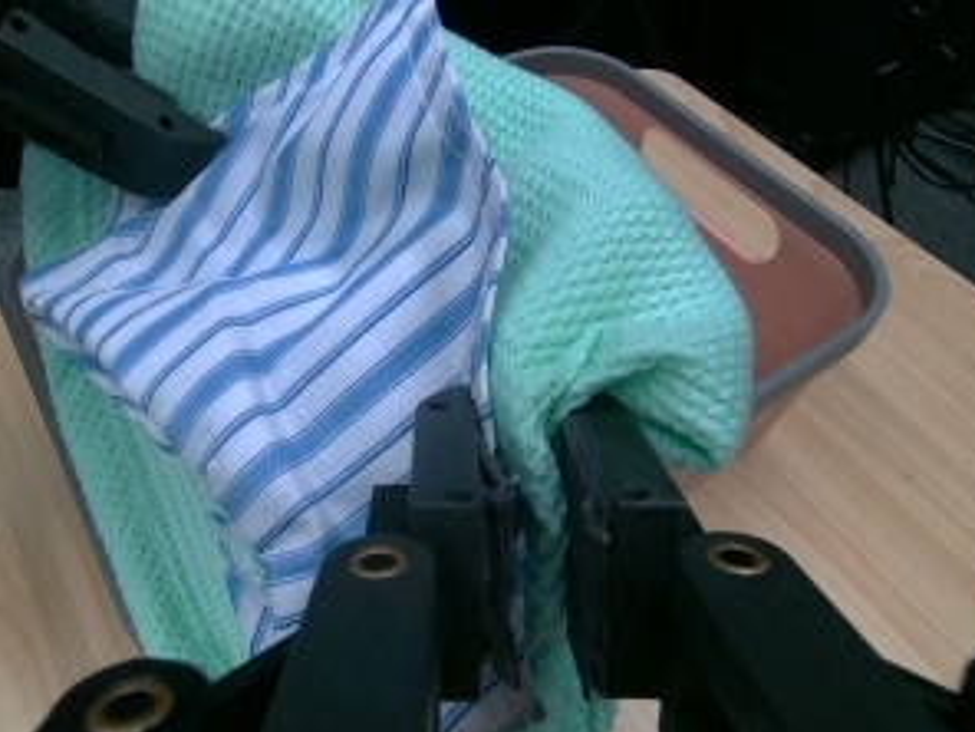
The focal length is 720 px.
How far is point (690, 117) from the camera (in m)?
0.304
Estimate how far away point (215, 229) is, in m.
0.136
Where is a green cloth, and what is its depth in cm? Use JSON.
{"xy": [620, 321], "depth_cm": 9.5}
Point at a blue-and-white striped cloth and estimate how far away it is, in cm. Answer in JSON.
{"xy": [271, 308], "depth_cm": 12.2}
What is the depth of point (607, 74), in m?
0.328
